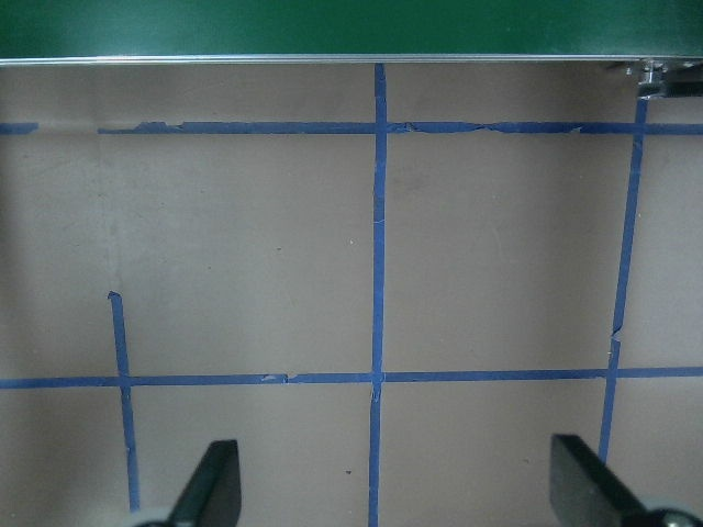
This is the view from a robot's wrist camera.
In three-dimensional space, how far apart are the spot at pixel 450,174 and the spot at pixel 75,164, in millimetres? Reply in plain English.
The distance separating the spot at pixel 450,174 and the spot at pixel 75,164 is roughly 339 millimetres.
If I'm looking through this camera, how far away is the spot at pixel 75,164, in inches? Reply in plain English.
The distance between the lens and the spot at pixel 75,164 is 17.9 inches.
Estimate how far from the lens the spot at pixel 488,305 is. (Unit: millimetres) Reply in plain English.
Measured from the camera, the spot at pixel 488,305 is 498 millimetres away.
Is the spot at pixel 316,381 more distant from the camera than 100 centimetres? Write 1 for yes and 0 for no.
0
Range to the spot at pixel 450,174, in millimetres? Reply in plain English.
Measured from the camera, the spot at pixel 450,174 is 471 millimetres away.
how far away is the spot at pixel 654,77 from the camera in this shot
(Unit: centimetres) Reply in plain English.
The camera is separated from the spot at pixel 654,77 by 41.8 centimetres.
